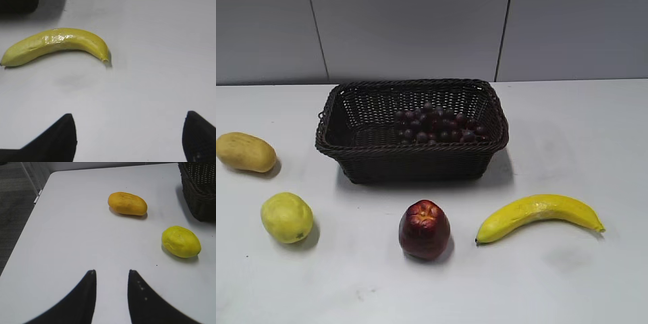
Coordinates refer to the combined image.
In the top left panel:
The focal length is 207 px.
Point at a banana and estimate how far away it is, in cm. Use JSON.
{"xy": [55, 44], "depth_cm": 35.5}
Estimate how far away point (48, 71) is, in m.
0.363
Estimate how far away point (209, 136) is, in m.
0.090
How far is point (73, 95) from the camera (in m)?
0.345
